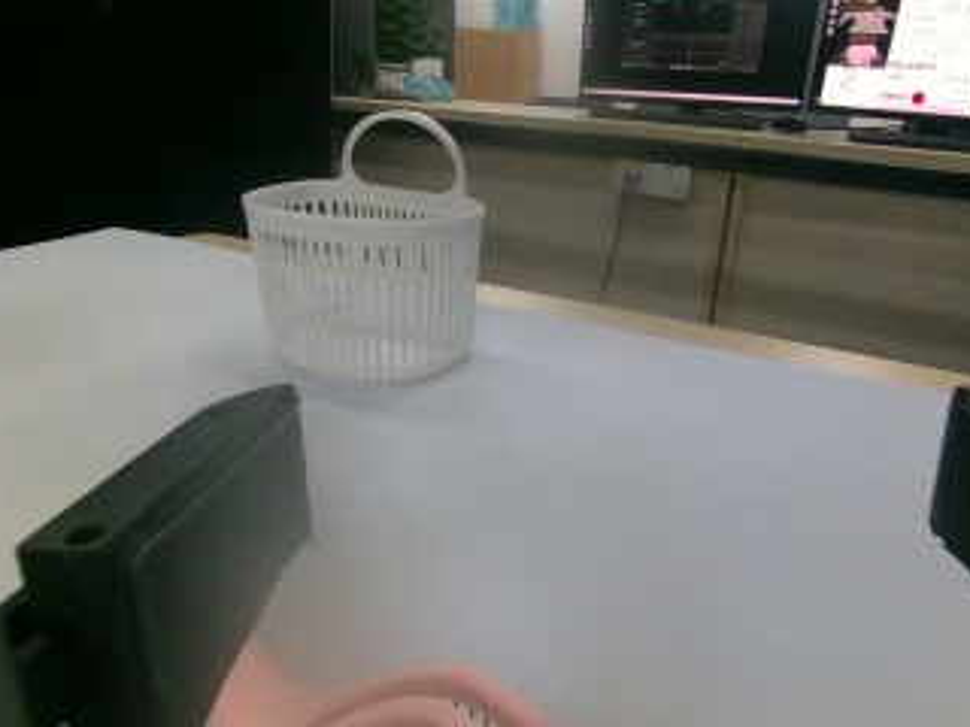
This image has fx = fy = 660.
> what depth is the basket located at x=365, y=271 at
Tell me briefly.
Looks like 34.0 cm.
> To pick up the basket located at x=365, y=271, how wide is it across? Tell me briefly.
roughly 12.6 cm
